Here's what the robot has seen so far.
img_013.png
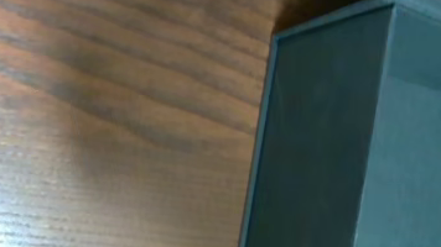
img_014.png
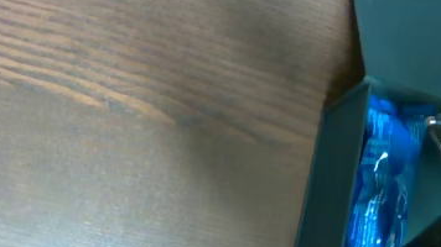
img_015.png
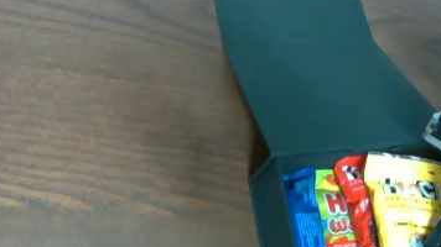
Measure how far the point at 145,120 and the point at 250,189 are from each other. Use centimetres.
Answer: 13.0 centimetres.
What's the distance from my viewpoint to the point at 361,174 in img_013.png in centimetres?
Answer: 14.3 centimetres.
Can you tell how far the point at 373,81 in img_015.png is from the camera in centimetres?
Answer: 47.2 centimetres.
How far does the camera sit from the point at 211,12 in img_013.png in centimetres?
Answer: 20.4 centimetres.
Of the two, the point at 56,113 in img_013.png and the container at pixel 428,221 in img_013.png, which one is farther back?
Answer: The container at pixel 428,221 in img_013.png.
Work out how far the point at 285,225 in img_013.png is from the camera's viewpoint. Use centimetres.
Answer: 18.1 centimetres.
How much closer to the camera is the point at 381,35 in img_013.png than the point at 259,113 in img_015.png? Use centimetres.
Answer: 23.7 centimetres.
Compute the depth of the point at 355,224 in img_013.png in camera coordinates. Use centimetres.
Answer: 14.2 centimetres.
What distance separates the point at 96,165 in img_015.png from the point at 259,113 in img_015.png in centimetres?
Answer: 16.5 centimetres.
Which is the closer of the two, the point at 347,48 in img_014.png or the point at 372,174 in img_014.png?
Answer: The point at 372,174 in img_014.png.
